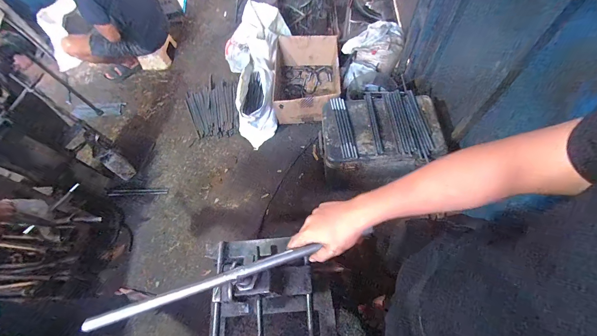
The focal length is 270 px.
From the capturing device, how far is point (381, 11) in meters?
2.129

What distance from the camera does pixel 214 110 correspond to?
1714mm

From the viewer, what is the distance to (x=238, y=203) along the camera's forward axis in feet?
4.851

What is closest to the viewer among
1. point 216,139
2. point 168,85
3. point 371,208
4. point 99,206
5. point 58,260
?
point 371,208

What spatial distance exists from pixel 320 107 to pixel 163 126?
1.015m

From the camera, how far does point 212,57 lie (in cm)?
206.6

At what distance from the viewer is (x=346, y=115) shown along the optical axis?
119.1 cm

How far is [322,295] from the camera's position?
675 mm

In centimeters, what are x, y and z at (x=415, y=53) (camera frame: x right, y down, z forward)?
(58.5, -56.9, 136.6)

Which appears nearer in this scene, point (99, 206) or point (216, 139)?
point (99, 206)

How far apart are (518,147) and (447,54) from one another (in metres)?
1.178

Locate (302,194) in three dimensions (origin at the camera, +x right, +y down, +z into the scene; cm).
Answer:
(2.0, 14.0, 144.0)

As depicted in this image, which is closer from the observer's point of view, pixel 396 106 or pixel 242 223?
pixel 396 106

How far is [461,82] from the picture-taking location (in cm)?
135.4

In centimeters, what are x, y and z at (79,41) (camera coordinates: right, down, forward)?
(-129.5, -74.6, 161.8)

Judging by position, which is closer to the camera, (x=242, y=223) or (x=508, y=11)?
(x=508, y=11)

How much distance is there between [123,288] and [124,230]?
303 mm

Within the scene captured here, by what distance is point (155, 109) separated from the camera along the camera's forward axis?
71.58 inches

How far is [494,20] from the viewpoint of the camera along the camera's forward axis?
3.396 feet

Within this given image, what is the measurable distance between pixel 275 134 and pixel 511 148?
136.6 cm

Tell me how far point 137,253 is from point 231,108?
950mm

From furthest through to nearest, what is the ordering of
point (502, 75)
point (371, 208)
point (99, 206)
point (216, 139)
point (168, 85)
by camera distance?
point (168, 85)
point (216, 139)
point (99, 206)
point (502, 75)
point (371, 208)

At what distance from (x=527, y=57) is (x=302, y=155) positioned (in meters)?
1.075
